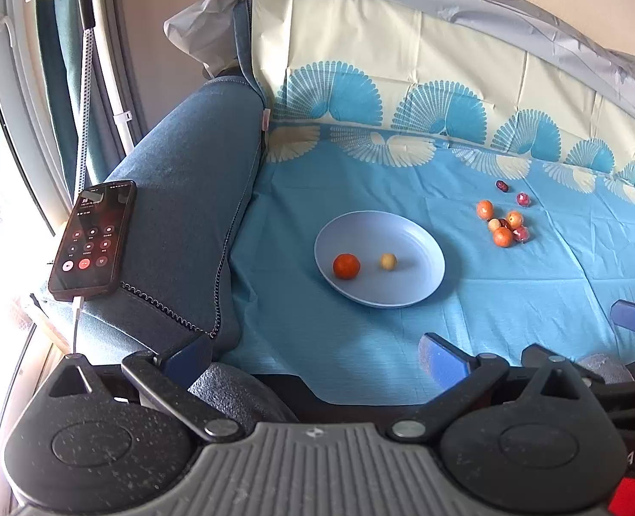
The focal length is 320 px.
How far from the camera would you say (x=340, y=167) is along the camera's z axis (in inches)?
26.51

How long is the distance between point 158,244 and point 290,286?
195 millimetres

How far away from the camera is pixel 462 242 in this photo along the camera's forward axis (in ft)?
1.715

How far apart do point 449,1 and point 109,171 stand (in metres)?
1.022

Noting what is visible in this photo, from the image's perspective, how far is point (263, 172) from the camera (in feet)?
2.169

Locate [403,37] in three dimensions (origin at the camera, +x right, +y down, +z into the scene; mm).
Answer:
(203, -524, 605)

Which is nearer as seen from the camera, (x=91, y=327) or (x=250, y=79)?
(x=91, y=327)

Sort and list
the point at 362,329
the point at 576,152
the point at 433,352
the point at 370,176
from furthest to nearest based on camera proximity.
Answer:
the point at 576,152 → the point at 370,176 → the point at 362,329 → the point at 433,352

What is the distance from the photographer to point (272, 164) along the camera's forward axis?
0.682m

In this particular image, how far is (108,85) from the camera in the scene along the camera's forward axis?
58.5 centimetres

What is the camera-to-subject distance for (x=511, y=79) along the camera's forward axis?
0.633 metres

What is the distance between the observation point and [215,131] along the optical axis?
0.492 m

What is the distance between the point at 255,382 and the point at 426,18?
81.5 centimetres

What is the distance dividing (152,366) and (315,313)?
1.089 ft

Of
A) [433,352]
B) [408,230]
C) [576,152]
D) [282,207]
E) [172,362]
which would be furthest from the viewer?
[576,152]

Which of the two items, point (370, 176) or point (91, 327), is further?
point (370, 176)

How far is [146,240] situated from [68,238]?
0.088m

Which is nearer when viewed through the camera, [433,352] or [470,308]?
[433,352]

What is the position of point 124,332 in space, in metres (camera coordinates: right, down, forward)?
(-0.168, 0.065, 0.236)

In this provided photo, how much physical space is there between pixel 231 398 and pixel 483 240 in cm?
49.1

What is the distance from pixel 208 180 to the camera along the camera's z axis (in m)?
0.417

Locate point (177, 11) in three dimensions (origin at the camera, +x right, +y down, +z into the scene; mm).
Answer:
(-420, -736, 671)

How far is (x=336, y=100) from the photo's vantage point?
70.2 cm
